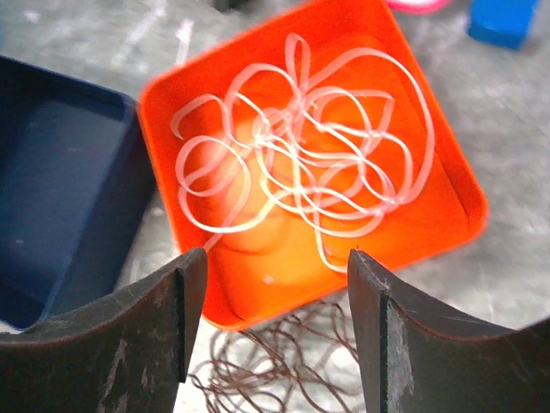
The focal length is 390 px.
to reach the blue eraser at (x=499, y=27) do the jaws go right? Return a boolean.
True
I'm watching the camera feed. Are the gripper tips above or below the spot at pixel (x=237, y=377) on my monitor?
The gripper tips appear above the spot at pixel (x=237, y=377) in the image.
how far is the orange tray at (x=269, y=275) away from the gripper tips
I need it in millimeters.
The separation between the fingertips and the orange tray at (x=269, y=275) measures 143 millimeters.
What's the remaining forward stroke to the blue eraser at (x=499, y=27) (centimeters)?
The remaining forward travel before the fingers are even with the blue eraser at (x=499, y=27) is 18.5 centimeters.
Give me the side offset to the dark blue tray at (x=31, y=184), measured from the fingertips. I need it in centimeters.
I need to move sideways to line up with the dark blue tray at (x=31, y=184), and the move is 23.5 centimeters left.
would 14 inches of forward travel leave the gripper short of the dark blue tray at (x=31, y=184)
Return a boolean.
False
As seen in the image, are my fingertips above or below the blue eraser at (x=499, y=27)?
The fingertips appear below the blue eraser at (x=499, y=27) in the image.
